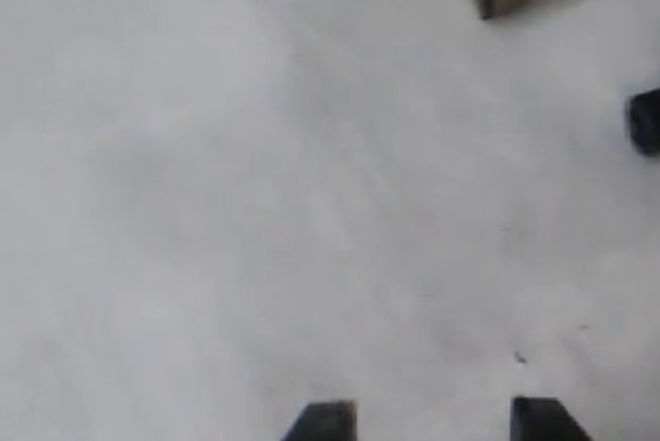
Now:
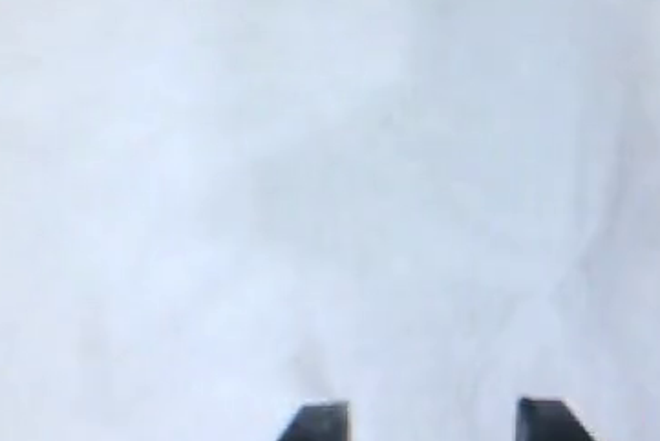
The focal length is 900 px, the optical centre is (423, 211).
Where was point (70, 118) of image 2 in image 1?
out of view
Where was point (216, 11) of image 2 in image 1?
out of view
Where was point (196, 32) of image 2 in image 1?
out of view
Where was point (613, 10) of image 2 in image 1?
out of view
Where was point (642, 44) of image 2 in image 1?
out of view
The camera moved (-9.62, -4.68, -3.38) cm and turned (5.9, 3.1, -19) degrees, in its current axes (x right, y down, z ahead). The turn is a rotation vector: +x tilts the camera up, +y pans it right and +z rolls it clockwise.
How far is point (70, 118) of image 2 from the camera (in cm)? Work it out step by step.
Same point in image 1: out of view, so can't triangulate
Depth ≈ 30.2 cm
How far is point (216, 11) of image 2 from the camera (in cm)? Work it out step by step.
Same point in image 1: out of view, so can't triangulate
Depth ≈ 31.6 cm
